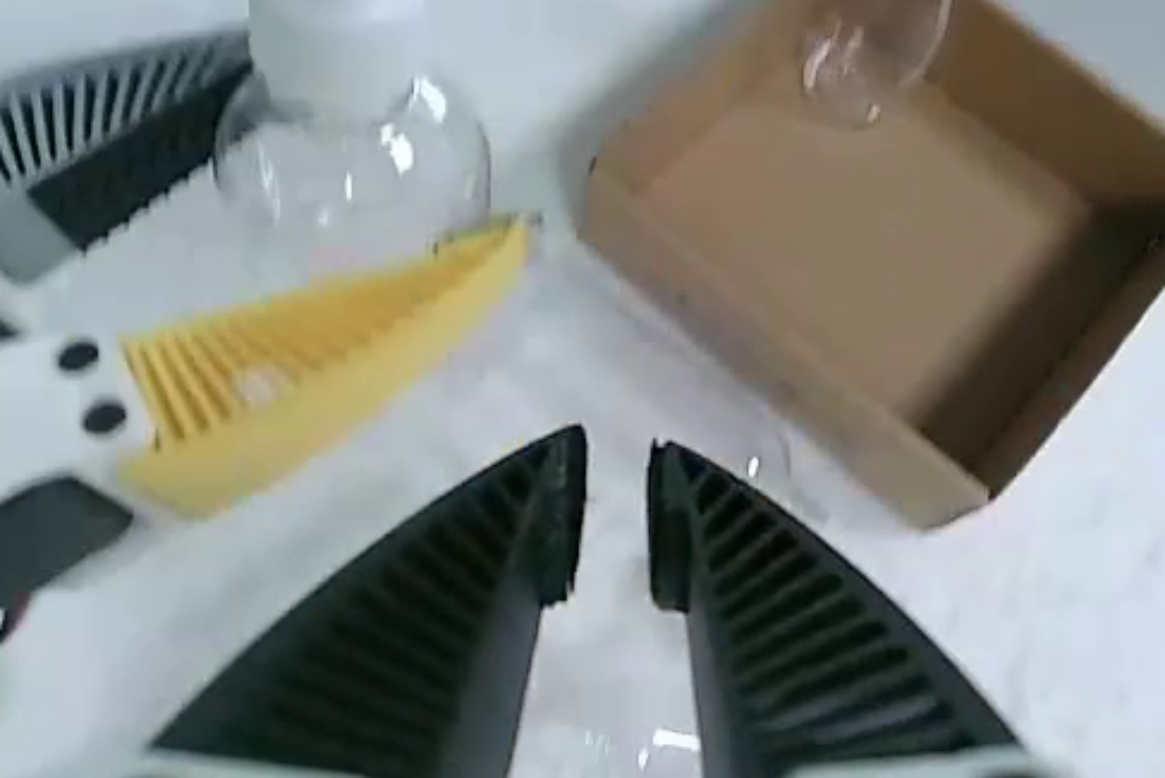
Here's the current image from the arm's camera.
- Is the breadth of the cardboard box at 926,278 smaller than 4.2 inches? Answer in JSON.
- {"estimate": false}
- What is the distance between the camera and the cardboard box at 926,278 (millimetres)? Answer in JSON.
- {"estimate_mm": 392}
